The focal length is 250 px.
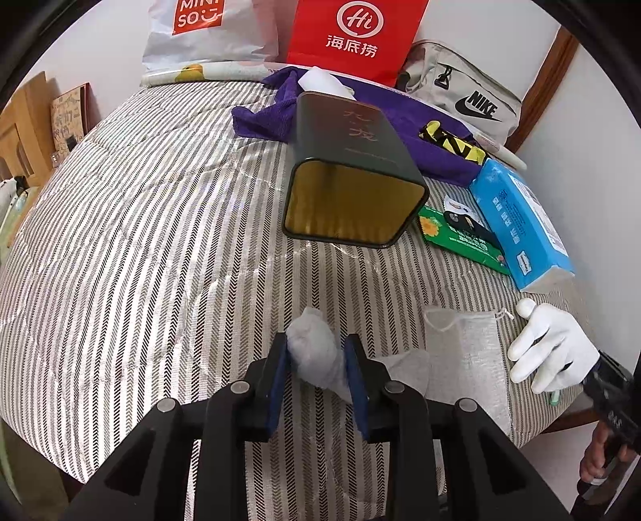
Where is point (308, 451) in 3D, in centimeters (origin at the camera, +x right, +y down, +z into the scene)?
(-0.4, 8.6, 10.1)

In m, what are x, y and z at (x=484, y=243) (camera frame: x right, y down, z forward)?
(0.166, -0.035, 0.201)

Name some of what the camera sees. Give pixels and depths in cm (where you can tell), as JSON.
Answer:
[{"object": "blue tissue pack", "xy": [521, 225], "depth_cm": 18.5}, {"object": "green packet", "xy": [453, 237], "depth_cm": 18.5}, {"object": "pale mesh pouch", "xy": [465, 345]}, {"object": "dark tin", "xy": [353, 172], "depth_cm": 11.5}, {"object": "bed", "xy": [140, 241], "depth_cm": 13.3}, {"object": "purple cloth", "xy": [273, 116], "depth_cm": 18.5}]

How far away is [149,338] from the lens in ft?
0.357

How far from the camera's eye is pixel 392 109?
1.077 ft

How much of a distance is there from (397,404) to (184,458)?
0.071 metres

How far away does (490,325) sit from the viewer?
165mm

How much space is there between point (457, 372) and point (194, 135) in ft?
1.030

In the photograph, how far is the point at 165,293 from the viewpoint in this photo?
0.123 metres

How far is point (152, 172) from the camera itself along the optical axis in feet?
0.543

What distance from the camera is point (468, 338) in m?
0.153

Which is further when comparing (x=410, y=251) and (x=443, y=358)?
(x=410, y=251)

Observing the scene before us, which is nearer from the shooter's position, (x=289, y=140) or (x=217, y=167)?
(x=217, y=167)

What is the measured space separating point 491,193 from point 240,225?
10.83 inches

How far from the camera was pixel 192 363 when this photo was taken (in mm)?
109

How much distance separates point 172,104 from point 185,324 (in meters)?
0.317

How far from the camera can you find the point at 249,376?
3.46 inches

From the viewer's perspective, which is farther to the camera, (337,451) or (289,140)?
(289,140)
